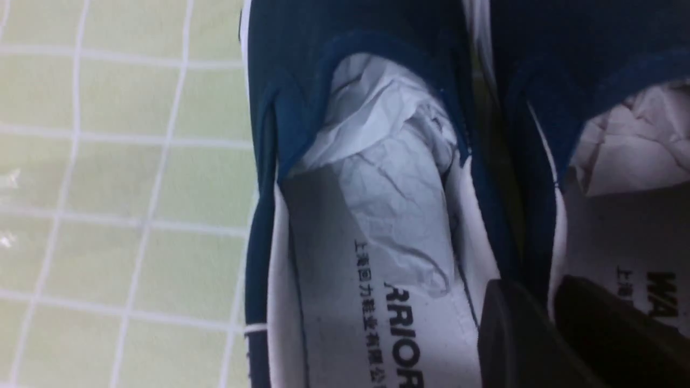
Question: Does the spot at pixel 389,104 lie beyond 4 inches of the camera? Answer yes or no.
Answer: yes

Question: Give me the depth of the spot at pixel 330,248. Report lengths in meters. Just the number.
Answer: 0.182

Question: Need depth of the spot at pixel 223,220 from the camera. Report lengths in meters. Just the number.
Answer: 0.219

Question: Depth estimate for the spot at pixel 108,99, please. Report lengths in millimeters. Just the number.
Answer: 241

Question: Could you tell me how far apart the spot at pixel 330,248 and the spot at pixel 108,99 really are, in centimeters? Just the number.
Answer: 14.3

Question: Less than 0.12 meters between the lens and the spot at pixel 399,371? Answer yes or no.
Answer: no

